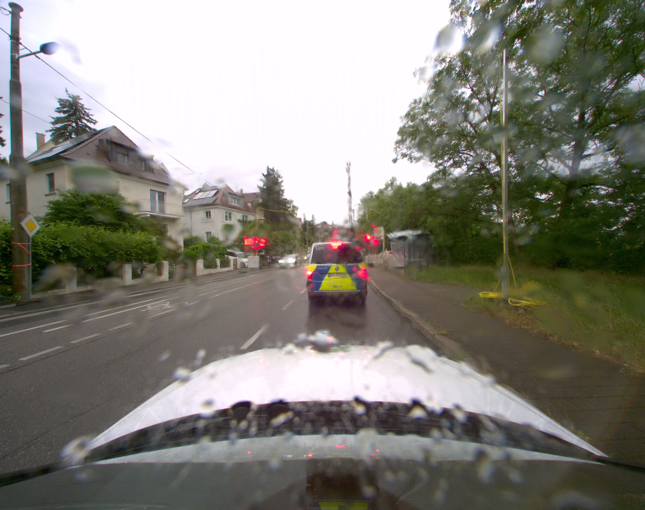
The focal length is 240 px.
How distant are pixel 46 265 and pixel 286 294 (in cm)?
881

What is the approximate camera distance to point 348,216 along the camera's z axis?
2270 inches

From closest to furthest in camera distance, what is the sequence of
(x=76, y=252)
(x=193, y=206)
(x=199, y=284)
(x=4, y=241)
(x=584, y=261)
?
(x=4, y=241), (x=76, y=252), (x=584, y=261), (x=199, y=284), (x=193, y=206)

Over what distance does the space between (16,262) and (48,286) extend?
1.33 meters

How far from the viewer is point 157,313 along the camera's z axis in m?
6.37

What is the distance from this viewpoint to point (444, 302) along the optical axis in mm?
6663

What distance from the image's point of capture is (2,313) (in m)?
6.36

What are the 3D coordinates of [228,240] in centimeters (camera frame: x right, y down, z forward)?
(-1379, -175, 3372)

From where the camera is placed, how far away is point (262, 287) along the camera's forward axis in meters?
11.6

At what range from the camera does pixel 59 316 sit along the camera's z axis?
626 cm

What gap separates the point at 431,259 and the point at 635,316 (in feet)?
61.9

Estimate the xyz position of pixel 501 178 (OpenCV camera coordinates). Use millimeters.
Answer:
(3853, -1626, 5339)

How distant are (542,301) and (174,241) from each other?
27062mm

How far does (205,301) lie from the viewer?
7.99m

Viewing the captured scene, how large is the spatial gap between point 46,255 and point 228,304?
24.5ft

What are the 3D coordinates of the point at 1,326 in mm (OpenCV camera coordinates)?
(-7397, 1623, 5481)

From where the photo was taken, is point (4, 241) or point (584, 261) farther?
point (584, 261)

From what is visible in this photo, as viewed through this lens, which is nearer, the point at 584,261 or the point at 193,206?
the point at 584,261

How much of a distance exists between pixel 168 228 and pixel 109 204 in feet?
31.5

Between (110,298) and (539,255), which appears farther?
(539,255)

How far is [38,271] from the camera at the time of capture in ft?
28.4

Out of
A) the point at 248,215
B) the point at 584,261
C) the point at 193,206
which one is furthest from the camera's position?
the point at 248,215

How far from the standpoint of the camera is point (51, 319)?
19.5ft
